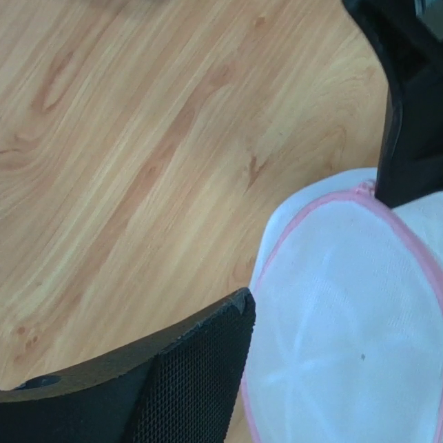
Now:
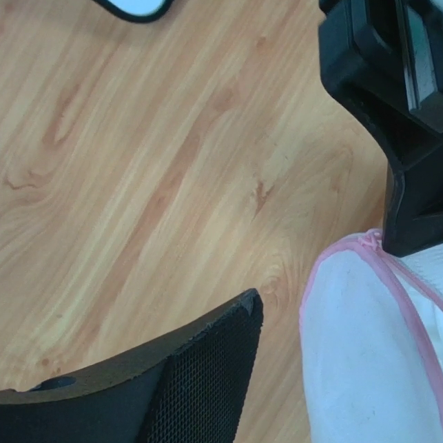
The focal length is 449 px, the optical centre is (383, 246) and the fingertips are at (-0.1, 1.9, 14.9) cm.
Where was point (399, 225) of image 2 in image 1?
[393, 170]
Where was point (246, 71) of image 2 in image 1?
[244, 49]
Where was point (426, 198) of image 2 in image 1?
[420, 142]
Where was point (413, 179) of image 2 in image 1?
[410, 115]
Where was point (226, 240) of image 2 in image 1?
[217, 212]
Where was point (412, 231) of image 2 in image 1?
[405, 178]
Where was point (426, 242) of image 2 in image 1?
[418, 192]
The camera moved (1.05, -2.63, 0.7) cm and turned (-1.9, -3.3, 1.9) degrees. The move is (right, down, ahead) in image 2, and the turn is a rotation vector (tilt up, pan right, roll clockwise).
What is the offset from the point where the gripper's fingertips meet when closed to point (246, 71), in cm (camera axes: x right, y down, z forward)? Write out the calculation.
Match in image 1: (244, 49)
Lens distortion: small
Corrected for the turn = (244, 49) rotated by (1.9, 3.3, -1.9) degrees = (263, 39)
Parallax in y = 39 - 71 = -32 px
Pixels from centre = 39 - 246 = -207 px
Depth = (focal length × move down - pixels from centre × move ahead) / parallax = (449 × (-2.63) - (-207) × 0.7) / (-32) = (-1180.87 - (-144.9)) / (-32) = -1035.97 / (-32) = 32.4 cm
Right of the camera ≈ -10.0 cm
Down from the camera ≈ -12.8 cm
Offset = (right, down, depth) - fingertips = (-10.0, -12.8, 32.4) - (-0.1, 1.9, 14.9) = (-9.9, -14.7, 17.5) cm
Between the fingers? no
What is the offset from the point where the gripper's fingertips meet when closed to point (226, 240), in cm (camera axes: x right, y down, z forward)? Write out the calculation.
Match in image 1: (217, 212)
Lens distortion: small
Corrected for the turn = (217, 212) rotated by (1.9, 3.3, -1.9) degrees = (244, 203)
Parallax in y = 203 - 240 = -37 px
Pixels from centre = 203 - 246 = -43 px
Depth = (focal length × move down - pixels from centre × move ahead) / parallax = (449 × (-2.63) - (-43) × 0.7) / (-37) = (-1180.87 - (-30.1)) / (-37) = -1150.77 / (-37) = 31.1 cm
Right of the camera ≈ -11.0 cm
Down from the camera ≈ -0.5 cm
Offset = (right, down, depth) - fingertips = (-11.0, -0.5, 31.1) - (-0.1, 1.9, 14.9) = (-10.9, -2.4, 16.2) cm
Between the fingers? no
